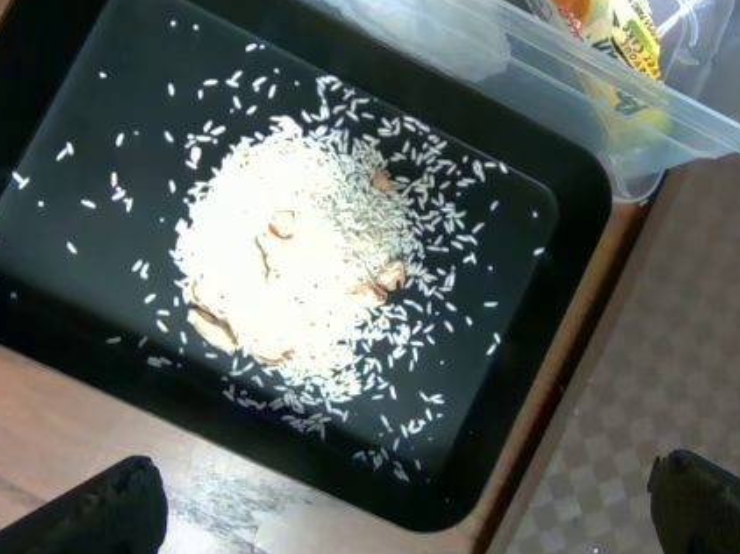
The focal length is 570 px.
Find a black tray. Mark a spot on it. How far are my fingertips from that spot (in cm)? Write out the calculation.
Where the fingertips would meet: pixel (398, 485), depth ≈ 9.5 cm
Black tray: pixel (51, 300), depth ≈ 26.8 cm
Ahead = object depth − fingertip depth = 26.8 − 9.5 = 17.3 cm
Right of the fingertips ≈ -16.6 cm
Down from the fingertips ≈ -2.6 cm
Straight-line distance = √(ahead² + right² + down²) = √(17.3² + (-16.6)² + (-2.6)²) = 24.1 cm
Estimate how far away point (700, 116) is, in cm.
19.9
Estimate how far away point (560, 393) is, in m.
0.295
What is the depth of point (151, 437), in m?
0.274
